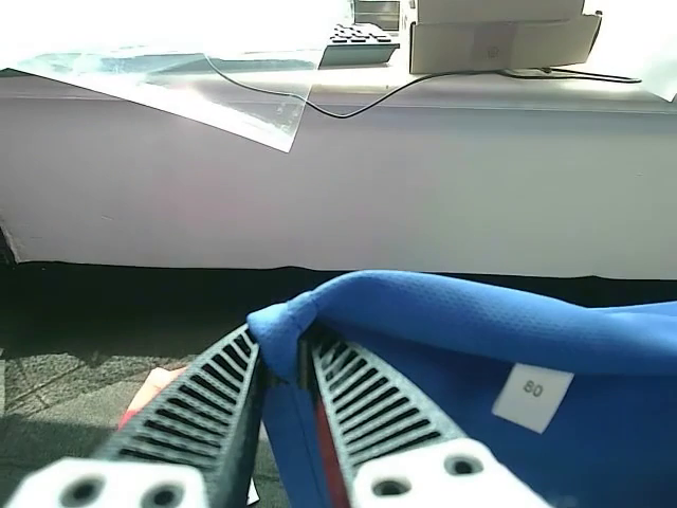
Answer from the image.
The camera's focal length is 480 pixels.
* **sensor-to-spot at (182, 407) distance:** 9.2 cm
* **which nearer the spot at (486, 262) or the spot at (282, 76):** the spot at (282, 76)
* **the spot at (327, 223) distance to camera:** 60.6 cm
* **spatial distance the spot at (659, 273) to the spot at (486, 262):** 20.8 cm
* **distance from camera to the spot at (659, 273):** 59.3 cm
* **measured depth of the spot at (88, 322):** 62.1 cm
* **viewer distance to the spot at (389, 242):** 61.0 cm
